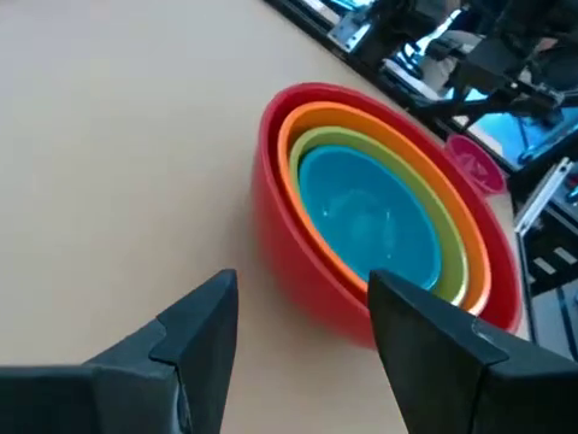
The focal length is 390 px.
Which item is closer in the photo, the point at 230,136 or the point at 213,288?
the point at 213,288

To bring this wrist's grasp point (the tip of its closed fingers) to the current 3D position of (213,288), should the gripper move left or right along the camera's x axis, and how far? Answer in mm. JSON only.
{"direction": "left", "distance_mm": 21}

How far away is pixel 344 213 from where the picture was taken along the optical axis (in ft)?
1.241

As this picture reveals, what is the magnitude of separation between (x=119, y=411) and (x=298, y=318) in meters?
0.317

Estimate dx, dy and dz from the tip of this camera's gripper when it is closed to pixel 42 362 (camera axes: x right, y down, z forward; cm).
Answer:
(-15.2, 6.7, 11.4)

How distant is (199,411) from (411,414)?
0.045m

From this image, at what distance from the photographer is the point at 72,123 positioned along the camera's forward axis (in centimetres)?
34.1

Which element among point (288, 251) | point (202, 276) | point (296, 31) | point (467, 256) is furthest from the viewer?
point (296, 31)

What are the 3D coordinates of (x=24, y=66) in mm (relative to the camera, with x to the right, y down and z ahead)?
(-246, -139, 347)

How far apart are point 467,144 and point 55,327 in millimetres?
680

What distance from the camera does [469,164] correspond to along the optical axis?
71.7 cm

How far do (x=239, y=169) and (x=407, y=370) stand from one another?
0.352m

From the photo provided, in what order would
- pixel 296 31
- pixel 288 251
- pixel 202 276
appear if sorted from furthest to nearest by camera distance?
pixel 296 31 → pixel 202 276 → pixel 288 251

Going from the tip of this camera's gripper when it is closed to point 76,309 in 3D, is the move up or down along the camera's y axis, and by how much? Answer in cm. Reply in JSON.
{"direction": "down", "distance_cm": 4.2}

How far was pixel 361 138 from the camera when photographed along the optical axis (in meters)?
0.386

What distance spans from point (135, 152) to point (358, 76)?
1.573 feet

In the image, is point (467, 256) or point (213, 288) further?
point (467, 256)

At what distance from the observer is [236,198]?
39.2cm

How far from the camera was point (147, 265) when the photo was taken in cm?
30.1

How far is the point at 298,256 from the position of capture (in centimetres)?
24.5

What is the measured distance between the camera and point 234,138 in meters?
0.444

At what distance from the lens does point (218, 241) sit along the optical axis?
1.151ft

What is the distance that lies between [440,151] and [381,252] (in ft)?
0.447

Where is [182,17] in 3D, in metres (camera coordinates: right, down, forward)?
(-0.149, -0.278, 0.537)

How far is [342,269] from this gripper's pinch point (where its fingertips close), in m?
0.139

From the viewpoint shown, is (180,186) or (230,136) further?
(230,136)

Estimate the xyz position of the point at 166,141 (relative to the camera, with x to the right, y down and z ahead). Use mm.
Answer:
(-124, -76, 388)
